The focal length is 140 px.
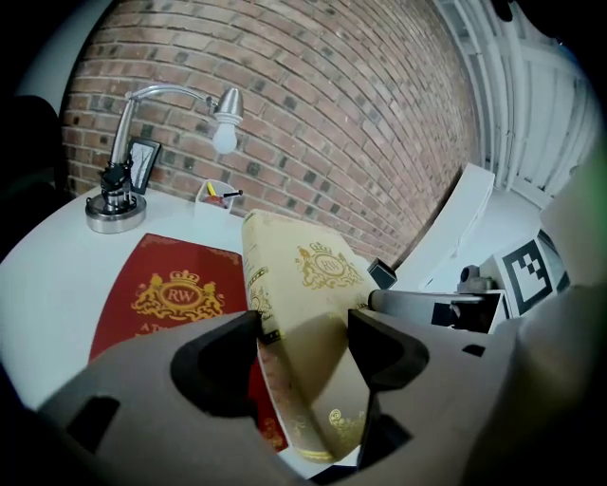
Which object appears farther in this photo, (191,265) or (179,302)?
(191,265)

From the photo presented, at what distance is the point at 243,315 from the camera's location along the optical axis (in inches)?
2.95

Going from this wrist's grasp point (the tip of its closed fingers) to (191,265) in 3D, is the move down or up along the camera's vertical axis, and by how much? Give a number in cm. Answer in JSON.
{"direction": "up", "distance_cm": 2.1}

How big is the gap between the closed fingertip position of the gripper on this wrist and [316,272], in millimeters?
29

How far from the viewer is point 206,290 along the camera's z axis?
154mm

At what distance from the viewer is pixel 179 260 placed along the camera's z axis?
0.162 metres

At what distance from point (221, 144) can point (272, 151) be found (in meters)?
0.206

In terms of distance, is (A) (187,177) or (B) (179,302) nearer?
(B) (179,302)

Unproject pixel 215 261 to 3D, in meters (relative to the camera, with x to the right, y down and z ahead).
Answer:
(-0.134, 0.030, 0.199)

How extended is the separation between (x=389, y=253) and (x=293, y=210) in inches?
35.48

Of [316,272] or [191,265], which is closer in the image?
[316,272]

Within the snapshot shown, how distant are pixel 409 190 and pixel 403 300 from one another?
2.875ft

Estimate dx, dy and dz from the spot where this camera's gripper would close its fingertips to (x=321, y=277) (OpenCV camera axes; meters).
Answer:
(0.007, -0.024, 0.005)

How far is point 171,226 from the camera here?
0.850 feet

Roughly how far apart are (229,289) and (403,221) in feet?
3.470

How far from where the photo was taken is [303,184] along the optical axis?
19.40 inches

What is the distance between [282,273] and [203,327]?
0.198 ft

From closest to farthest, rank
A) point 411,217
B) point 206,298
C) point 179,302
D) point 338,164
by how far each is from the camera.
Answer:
1. point 179,302
2. point 206,298
3. point 338,164
4. point 411,217

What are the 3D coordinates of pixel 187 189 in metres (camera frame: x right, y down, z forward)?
(-0.359, -0.164, 0.358)

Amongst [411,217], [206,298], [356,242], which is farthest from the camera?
[411,217]

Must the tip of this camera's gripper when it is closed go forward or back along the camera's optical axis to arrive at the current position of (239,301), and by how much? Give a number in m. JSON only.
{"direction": "forward", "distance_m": 0.060}

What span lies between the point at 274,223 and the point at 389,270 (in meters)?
0.453

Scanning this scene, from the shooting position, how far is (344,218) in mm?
657

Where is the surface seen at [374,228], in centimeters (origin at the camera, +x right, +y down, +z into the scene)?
(41.1, -8.0, 77.7)

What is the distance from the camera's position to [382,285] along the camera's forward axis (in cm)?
41.0

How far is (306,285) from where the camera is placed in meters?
0.105

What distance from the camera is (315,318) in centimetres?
9.2
